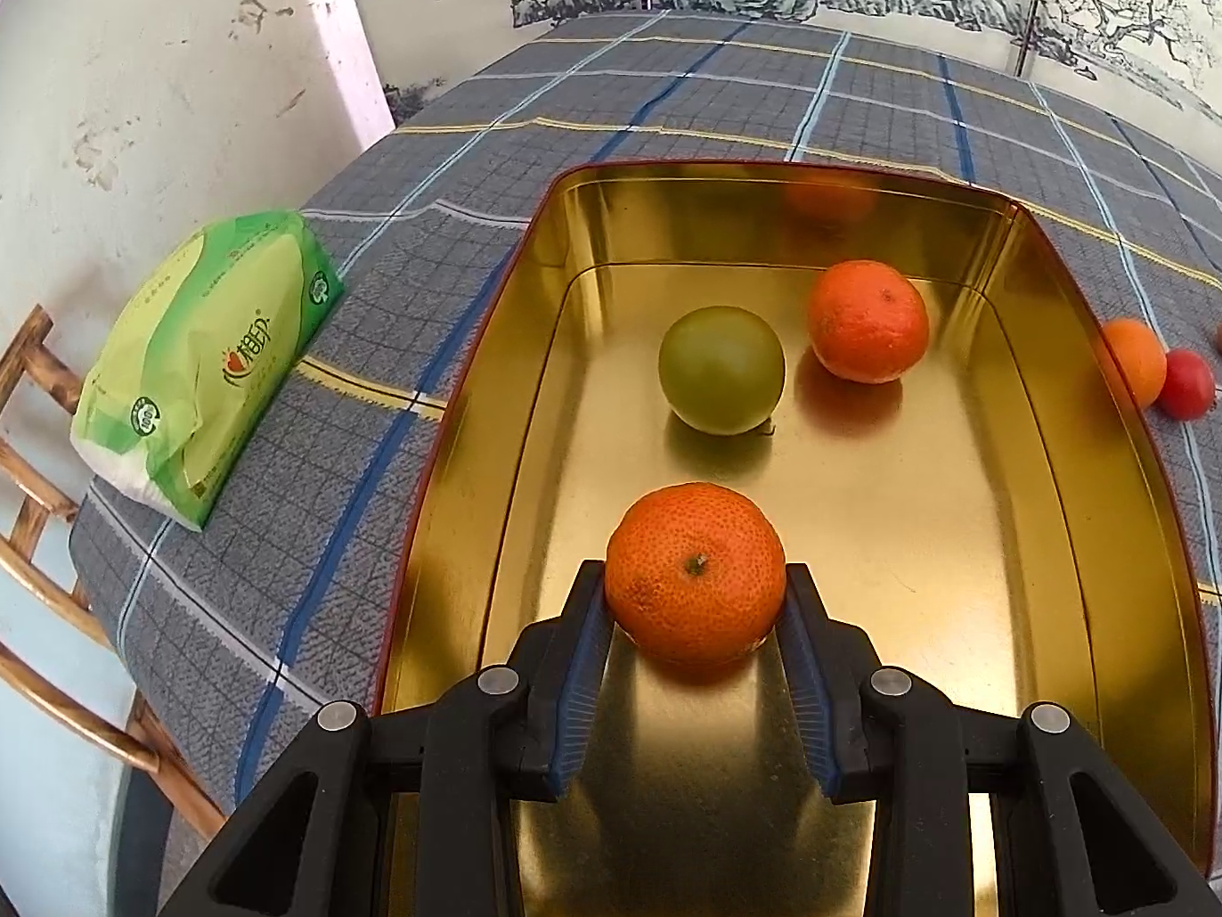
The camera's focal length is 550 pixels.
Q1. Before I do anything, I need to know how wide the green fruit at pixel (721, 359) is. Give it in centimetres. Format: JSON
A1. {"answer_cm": 3.6}

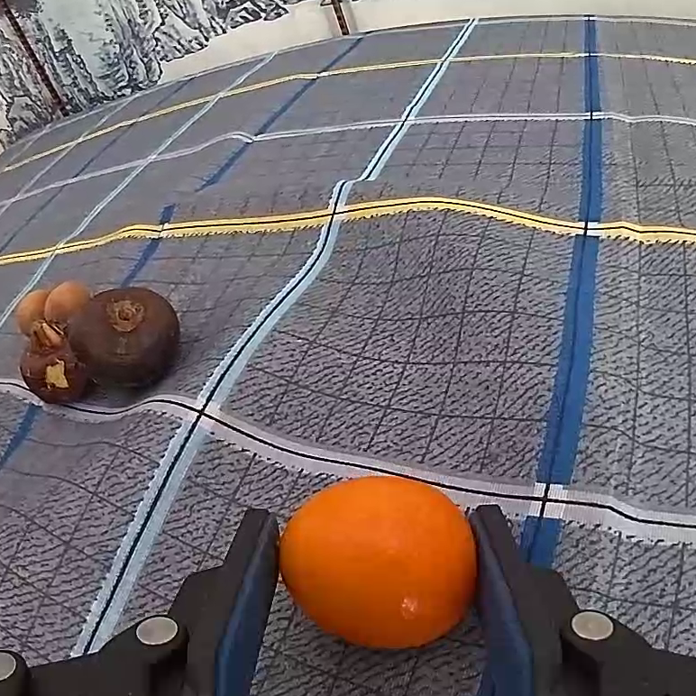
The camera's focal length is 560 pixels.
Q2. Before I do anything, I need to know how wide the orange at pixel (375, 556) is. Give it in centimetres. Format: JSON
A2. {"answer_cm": 3.9}

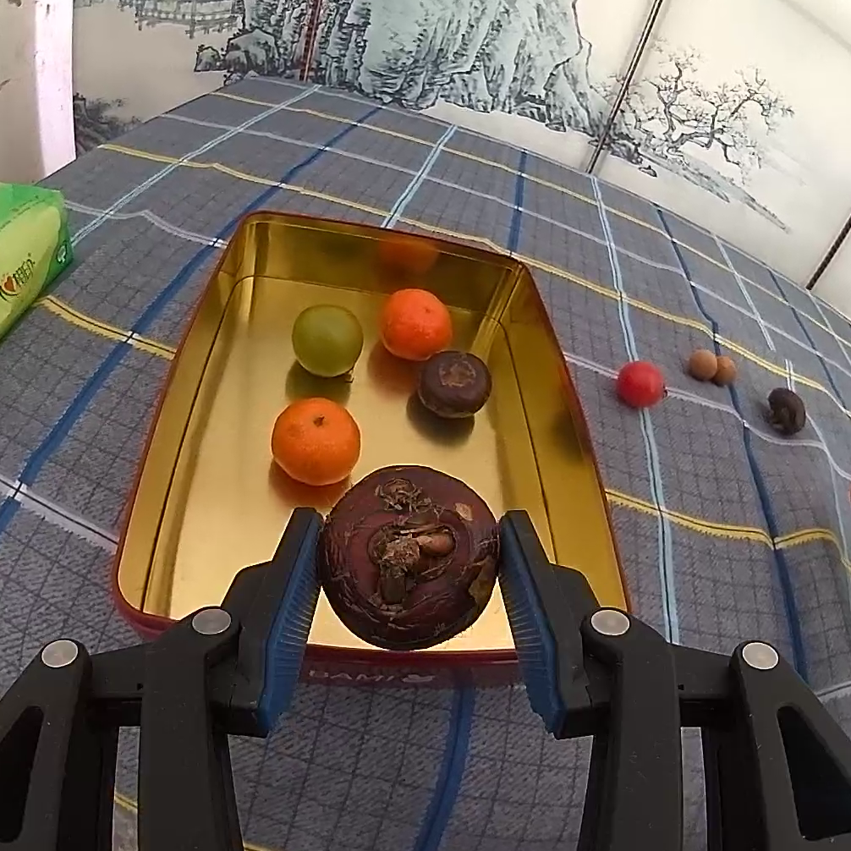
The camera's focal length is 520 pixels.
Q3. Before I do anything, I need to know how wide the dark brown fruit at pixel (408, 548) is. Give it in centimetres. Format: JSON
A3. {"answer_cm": 3.9}

